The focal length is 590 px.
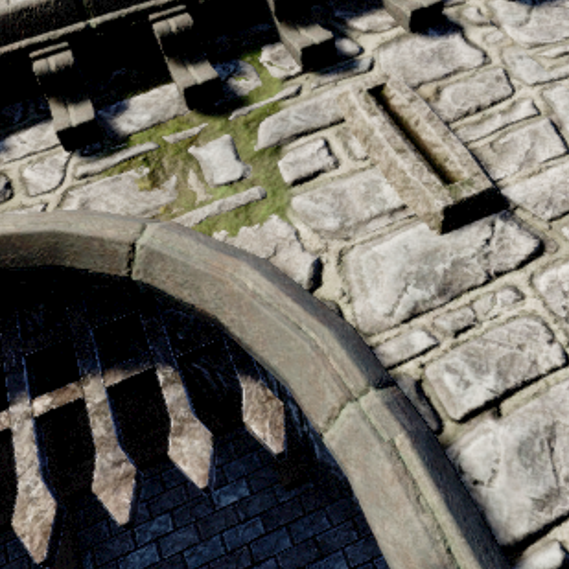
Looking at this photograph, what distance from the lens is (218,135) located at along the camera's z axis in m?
4.49

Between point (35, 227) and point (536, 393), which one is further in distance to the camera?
point (35, 227)

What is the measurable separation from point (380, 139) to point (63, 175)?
2364 mm

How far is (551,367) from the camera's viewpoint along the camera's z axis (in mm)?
3153

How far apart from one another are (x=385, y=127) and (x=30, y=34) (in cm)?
307

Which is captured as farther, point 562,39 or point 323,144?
point 562,39

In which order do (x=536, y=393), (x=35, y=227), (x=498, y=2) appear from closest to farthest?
(x=536, y=393)
(x=35, y=227)
(x=498, y=2)

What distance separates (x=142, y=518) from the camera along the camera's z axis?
551cm

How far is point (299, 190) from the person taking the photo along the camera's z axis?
13.4 feet

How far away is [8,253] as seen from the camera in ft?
12.7

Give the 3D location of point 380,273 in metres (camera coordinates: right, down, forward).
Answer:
(0.60, -0.08, 3.62)

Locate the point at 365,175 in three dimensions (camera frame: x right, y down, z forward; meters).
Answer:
(0.57, -0.77, 4.08)

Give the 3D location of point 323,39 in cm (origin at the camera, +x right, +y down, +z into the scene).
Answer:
(32, -200, 468)

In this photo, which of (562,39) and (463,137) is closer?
(463,137)

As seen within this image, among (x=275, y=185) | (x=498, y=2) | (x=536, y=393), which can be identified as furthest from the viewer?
(x=498, y=2)

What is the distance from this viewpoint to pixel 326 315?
131 inches

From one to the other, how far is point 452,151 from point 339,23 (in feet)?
6.48

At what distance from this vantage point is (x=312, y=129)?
4400 mm

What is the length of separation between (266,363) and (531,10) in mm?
3962

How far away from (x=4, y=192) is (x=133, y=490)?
2.37 meters

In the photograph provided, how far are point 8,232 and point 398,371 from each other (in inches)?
103

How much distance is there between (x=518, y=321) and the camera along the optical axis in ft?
10.9

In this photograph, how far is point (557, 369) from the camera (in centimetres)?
314
